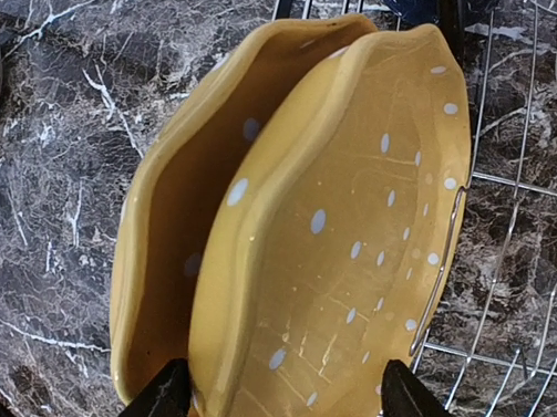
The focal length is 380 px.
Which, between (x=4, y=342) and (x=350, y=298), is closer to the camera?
(x=350, y=298)

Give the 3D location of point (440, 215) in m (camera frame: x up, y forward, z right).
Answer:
(-0.004, 0.202, 0.092)

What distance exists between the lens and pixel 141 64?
326mm

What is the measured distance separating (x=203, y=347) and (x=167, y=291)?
2.0 centimetres

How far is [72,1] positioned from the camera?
37.3 centimetres

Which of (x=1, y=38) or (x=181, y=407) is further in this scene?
(x=1, y=38)

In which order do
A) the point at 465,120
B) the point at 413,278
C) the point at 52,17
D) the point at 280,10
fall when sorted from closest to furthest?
1. the point at 465,120
2. the point at 413,278
3. the point at 280,10
4. the point at 52,17

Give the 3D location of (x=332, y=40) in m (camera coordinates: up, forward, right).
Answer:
(0.054, 0.112, 0.017)

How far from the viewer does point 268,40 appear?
9.0 centimetres

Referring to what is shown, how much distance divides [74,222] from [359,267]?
0.335m

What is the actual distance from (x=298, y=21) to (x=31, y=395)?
1.973 feet

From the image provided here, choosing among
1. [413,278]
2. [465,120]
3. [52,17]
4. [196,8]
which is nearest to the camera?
[465,120]

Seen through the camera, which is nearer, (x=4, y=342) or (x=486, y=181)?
(x=486, y=181)

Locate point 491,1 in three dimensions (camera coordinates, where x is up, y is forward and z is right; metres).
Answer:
(0.117, 0.171, 0.122)

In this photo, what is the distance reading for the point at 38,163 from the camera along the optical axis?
394 millimetres

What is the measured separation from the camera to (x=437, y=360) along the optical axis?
0.235m

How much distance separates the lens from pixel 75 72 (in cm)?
36.5

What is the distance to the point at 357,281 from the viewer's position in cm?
14.5

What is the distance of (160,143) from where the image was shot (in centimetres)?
8.0

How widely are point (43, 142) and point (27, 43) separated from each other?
16.6 centimetres

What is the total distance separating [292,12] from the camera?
0.877ft

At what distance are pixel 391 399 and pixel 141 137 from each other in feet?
1.006

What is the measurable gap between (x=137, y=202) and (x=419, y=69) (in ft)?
0.364
